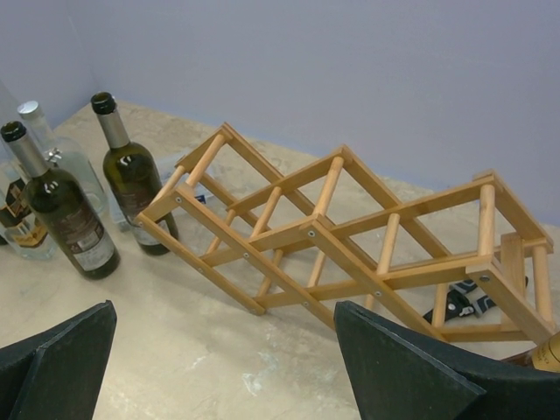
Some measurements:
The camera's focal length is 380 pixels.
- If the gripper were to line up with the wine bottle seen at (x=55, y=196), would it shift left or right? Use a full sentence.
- The wine bottle seen at (x=55, y=196) is positioned to the gripper's left.
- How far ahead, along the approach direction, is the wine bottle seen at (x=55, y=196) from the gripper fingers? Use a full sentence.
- Looking down the gripper's axis, the fingertips are behind the wine bottle seen at (x=55, y=196) by 310 millimeters.
